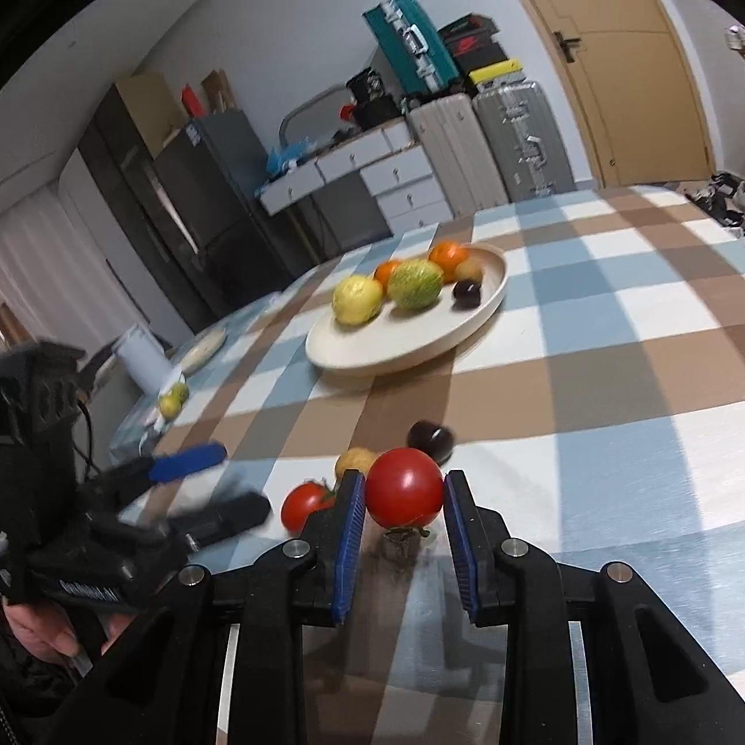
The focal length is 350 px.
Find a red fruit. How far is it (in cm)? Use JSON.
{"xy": [403, 479], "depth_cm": 11.8}
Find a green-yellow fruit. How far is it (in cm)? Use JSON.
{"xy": [356, 295], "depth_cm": 32.3}
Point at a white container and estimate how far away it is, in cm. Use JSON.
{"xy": [142, 355], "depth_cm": 92.1}
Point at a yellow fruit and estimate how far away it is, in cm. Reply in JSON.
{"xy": [359, 459], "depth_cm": 18.6}
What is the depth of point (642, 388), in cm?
16.2
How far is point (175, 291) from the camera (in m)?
2.414
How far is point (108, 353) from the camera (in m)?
1.448
